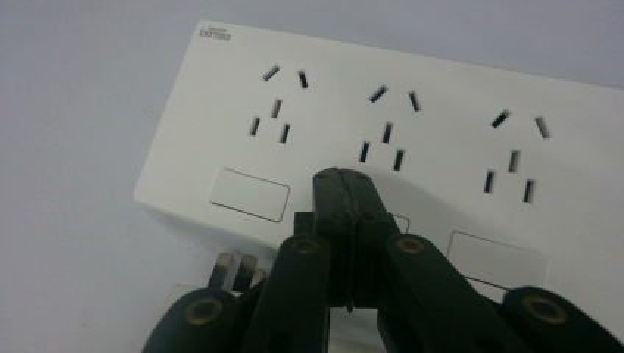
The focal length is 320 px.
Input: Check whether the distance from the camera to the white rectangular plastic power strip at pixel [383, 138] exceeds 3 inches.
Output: yep
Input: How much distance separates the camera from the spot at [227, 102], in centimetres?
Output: 13.1 centimetres
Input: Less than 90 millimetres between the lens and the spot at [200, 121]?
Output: nope
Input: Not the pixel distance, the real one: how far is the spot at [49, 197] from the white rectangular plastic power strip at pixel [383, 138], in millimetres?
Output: 170 millimetres
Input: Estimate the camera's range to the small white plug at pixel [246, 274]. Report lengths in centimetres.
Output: 12.2 centimetres
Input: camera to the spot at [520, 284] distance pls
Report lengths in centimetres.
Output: 10.1 centimetres
